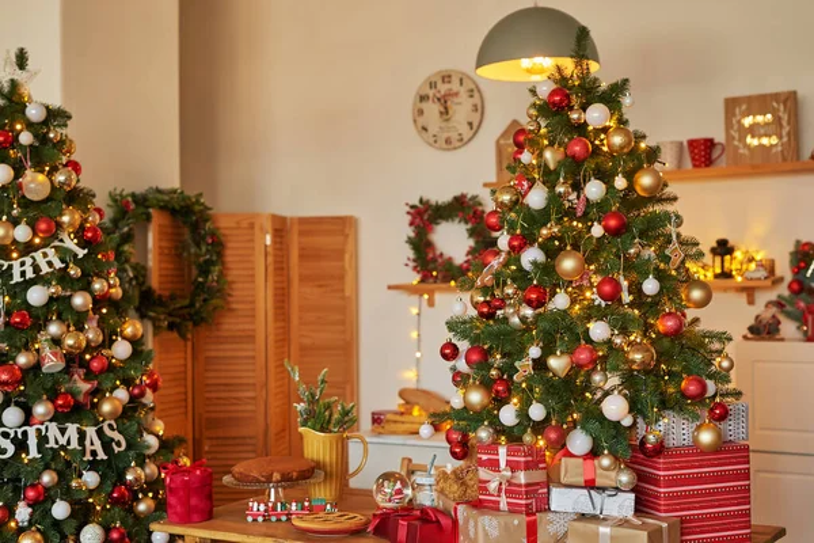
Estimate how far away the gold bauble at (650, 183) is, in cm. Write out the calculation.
Edge pixels: (633, 181), (663, 181)
True size ~ 8.8 cm
Size in the image = 663 - 633 = 30 px
Focal length ~ 1060 px
Distance from the camera = focal length * true size / size in the image = 1060 * 8.8 / 30 = 310.9 cm
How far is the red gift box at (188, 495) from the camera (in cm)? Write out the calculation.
Edge pixels: (185, 460), (185, 523)
True size ~ 18.8 cm
Size in the image = 523 - 460 = 63 px
Distance from the camera = focal length * true size / size in the image = 1060 * 18.8 / 63 = 316.3 cm
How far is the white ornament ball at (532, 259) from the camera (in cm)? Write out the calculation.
Edge pixels: (520, 265), (543, 251)
True size ~ 7.6 cm
Size in the image = sqrt((543 - 520)**2 + (265 - 251)**2) = 27 px
Distance from the camera = focal length * true size / size in the image = 1060 * 7.6 / 27 = 298.4 cm
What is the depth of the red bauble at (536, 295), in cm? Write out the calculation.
Edge pixels: (523, 297), (547, 297)
True size ~ 7.1 cm
Size in the image = 547 - 523 = 24 px
Distance from the camera = focal length * true size / size in the image = 1060 * 7.1 / 24 = 313.6 cm
